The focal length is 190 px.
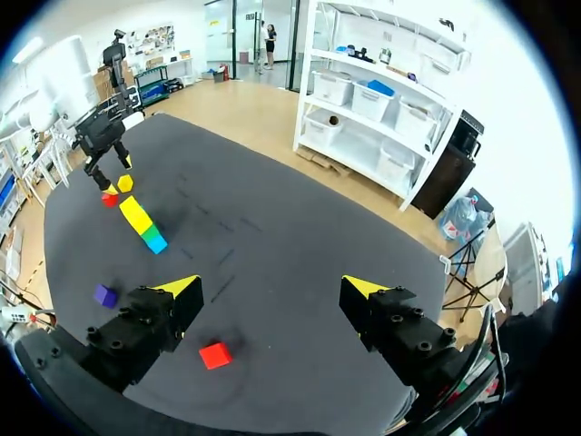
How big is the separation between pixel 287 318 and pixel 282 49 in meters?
4.643

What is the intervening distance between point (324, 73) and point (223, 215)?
4.436 feet

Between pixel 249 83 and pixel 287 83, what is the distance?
2.733ft

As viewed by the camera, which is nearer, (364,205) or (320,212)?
(320,212)

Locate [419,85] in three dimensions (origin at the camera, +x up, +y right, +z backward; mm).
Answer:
(754, 839, -719)

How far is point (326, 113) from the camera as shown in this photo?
151.0cm

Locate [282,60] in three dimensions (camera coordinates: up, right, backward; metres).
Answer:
(3.471, 0.087, -3.383)

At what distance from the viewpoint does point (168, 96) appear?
2700 millimetres

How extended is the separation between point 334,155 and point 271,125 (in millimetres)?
904

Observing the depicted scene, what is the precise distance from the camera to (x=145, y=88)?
2261mm

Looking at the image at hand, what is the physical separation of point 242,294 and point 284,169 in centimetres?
29.6

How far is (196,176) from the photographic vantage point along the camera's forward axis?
1.370ft

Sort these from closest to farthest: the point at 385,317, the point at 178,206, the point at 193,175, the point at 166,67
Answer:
the point at 385,317, the point at 178,206, the point at 193,175, the point at 166,67

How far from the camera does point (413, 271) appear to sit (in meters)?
0.294

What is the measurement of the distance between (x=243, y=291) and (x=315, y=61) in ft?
10.069

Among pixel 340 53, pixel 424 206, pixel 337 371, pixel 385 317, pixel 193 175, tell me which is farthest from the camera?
pixel 424 206

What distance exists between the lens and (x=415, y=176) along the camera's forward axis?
4.289ft

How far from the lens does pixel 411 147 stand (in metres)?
1.015

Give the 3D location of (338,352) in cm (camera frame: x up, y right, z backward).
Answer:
(-20.2, 8.5, -21.2)

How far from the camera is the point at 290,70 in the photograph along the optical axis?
101.98 inches

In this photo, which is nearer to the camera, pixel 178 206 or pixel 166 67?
pixel 178 206

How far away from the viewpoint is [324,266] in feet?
0.989
